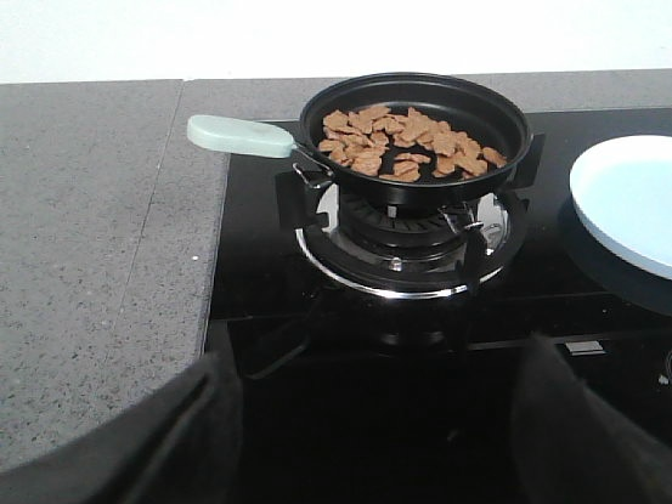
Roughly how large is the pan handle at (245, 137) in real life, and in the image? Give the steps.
Actual size ≈ 6.4 cm
Opposite edges: (188, 129), (296, 145)
Size in pixels = √((296 - 188)² + (145 - 129)²) = 109 px
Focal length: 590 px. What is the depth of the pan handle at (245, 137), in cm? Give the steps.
Depth = focal length × actual size / size in pixels = 590 × 6.4 / 109 = 34.6 cm
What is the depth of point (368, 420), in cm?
34.4
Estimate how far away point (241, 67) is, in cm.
65.3
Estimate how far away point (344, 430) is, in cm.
33.9
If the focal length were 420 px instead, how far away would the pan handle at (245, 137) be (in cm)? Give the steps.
Depth = focal length × actual size / size in pixels = 420 × 6.4 / 109 = 24.7 cm
